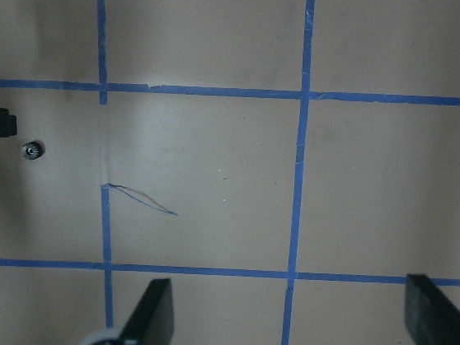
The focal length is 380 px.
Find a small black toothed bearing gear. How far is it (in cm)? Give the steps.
Pixel: (31, 151)
Edges: (23, 155), (41, 146)
Size in the image = sqrt((41 - 23)^2 + (155 - 146)^2) = 20 px
Real size: about 2.5 cm
Distance from the camera = focal length * real size / size in the image = 380 * 2.5 / 20 = 47.5 cm
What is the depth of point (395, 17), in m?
0.448
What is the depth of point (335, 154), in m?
0.482
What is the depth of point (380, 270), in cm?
51.3
